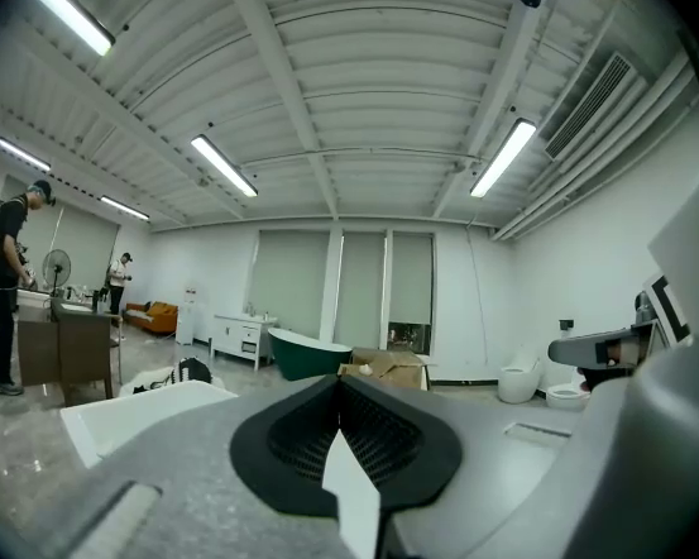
1. Roughly how far is the spot at (199, 205) from the spot at (212, 195) in the actual scene, in feet? Format: JSON
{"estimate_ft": 3.5}
2. Does the spot at (359, 129) fall at a range of less than 3.9 feet from the camera? Format: JSON
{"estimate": false}
3. For this image, determine the depth of the spot at (406, 261). Give it in feet. Format: JSON
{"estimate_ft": 10.9}
4. The spot at (454, 208) — depth, in feet? Format: JSON
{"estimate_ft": 9.7}
5. How far does the camera sit from the spot at (328, 258), in feet? Format: JSON
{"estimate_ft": 11.1}
6. How much distance separates the camera from the spot at (484, 305), in feet? Format: JSON
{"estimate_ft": 9.5}
7. I'm trying to figure out how much farther back the spot at (199, 205) is than the spot at (212, 195). Any idea, in feet? Format: JSON
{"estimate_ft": 2.0}
8. How far is the spot at (406, 261) to the spot at (328, 258), in feet? Format: JSON
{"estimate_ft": 4.6}
